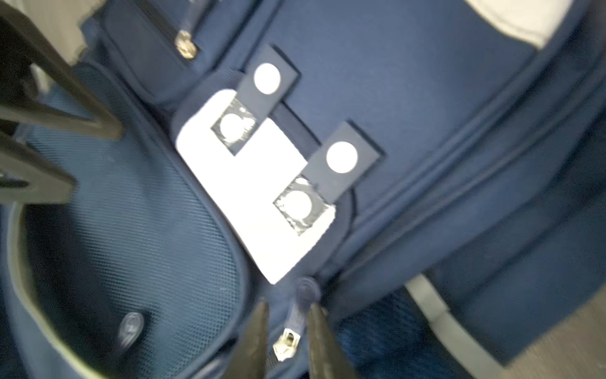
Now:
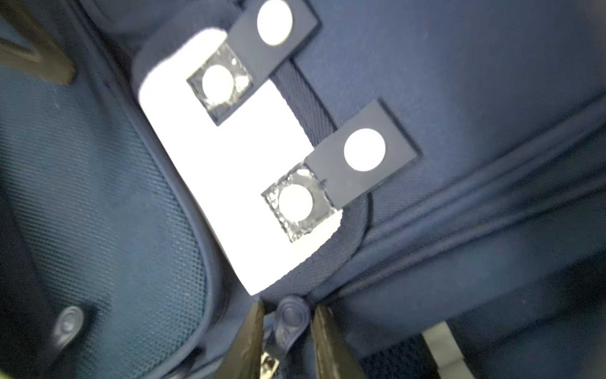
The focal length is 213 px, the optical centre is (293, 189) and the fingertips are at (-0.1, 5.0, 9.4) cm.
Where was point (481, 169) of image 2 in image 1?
[428, 156]
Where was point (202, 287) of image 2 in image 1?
[235, 280]
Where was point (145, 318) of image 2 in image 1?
[190, 312]
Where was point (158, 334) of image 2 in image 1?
[202, 322]
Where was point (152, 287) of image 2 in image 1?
[195, 286]
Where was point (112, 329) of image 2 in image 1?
[165, 326]
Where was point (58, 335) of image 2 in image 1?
[123, 336]
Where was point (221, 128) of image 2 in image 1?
[238, 158]
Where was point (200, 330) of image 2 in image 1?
[236, 315]
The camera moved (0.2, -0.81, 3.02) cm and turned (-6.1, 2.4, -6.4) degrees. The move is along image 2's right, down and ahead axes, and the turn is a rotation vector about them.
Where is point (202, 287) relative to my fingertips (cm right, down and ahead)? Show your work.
In image 1: (235, 280)
Lens distortion: small
Corrected for the turn = (235, 280) rotated by (6.1, -2.4, 6.4) degrees = (219, 248)
Disparity in y = 248 − 287 = -39 px
Pixels from centre = 248 − 189 = 59 px
Depth = (focal length × move down − pixels from centre × move ahead) ÷ disparity = (213 × (-0.81) − 59 × 3.02) ÷ (-39) = (-172.53 − 178.18) ÷ (-39) = -350.71 ÷ (-39) = 9.0 cm
Right of the camera ≈ -3.9 cm
Down from the camera ≈ 3.9 cm
From the fingertips = (right, down, depth) − fingertips = (-3.9, 3.9, 9.0) − (-0.1, 5.0, 9.4) = (-3.8, -1.1, -0.4) cm
Between the fingers? maybe
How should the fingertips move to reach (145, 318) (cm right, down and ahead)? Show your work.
In image 1: (190, 312)
Lens distortion: small
Corrected for the turn = (190, 312) rotated by (6.1, -2.4, 6.4) degrees = (173, 274)
Disparity in y = 274 − 318 = -44 px
Pixels from centre = 274 − 189 = 85 px
Depth = (focal length × move down − pixels from centre × move ahead) ÷ disparity = (213 × (-0.81) − 85 × 3.02) ÷ (-44) = (-172.53 − 256.7) ÷ (-44) = -429.23 ÷ (-44) = 9.8 cm
Right of the camera ≈ -6.8 cm
Down from the camera ≈ 5.5 cm
From the fingertips = (right, down, depth) − fingertips = (-6.8, 5.5, 9.8) − (-0.1, 5.0, 9.4) = (-6.7, 0.5, 0.4) cm
Between the fingers? no
